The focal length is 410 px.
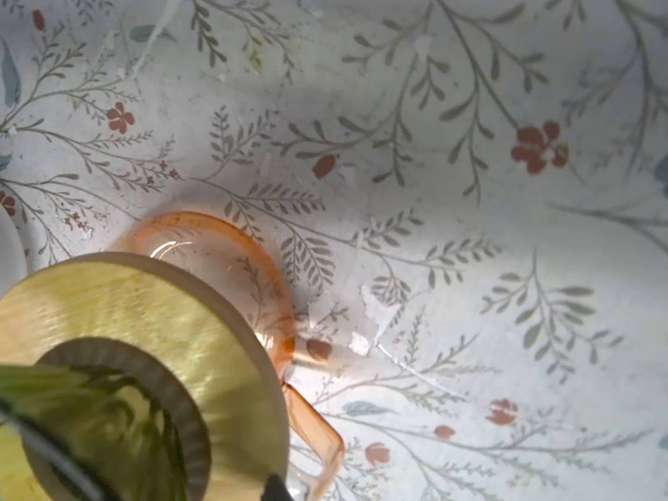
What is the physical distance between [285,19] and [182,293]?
130 mm

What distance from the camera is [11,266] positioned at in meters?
0.175

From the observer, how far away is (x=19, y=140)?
0.184m

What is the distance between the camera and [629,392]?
200mm

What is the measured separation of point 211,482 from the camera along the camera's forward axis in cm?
9.9

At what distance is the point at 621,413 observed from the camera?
0.202m

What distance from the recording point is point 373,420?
20.6 cm

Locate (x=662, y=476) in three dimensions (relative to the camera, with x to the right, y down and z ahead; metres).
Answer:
(0.127, 0.087, 0.206)

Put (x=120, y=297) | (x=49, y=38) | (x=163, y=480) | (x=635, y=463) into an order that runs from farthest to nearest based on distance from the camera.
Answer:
1. (x=635, y=463)
2. (x=49, y=38)
3. (x=120, y=297)
4. (x=163, y=480)

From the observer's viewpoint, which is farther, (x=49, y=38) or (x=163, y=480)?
(x=49, y=38)

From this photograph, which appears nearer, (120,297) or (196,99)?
(120,297)

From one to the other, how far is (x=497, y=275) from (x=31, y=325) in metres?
0.177

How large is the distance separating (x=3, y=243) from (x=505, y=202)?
23.3 centimetres

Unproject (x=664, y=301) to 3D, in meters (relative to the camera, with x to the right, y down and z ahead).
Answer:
(0.118, 0.019, 0.194)

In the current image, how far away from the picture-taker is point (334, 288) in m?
0.195

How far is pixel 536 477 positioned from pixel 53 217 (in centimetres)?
26.2

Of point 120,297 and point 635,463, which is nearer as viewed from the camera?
point 120,297

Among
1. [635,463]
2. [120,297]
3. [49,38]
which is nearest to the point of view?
[120,297]

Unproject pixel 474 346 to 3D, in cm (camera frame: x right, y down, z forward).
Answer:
(5.7, 3.9, 19.8)

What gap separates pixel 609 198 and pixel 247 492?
0.166 meters

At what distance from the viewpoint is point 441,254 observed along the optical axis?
192mm

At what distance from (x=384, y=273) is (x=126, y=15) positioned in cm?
16.3

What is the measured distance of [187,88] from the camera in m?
0.180
